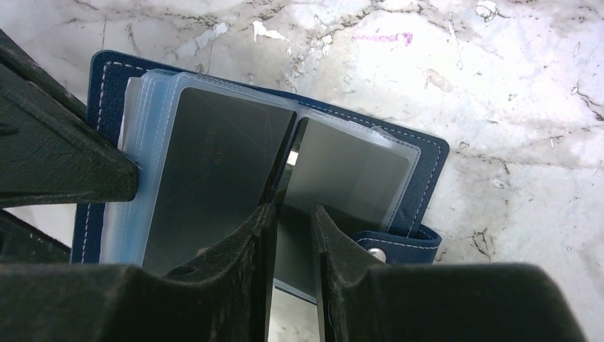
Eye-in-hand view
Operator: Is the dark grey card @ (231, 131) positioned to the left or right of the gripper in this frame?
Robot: left
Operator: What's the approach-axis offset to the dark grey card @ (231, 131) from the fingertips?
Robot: approximately 7 mm
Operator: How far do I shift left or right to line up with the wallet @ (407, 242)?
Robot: 49 mm right
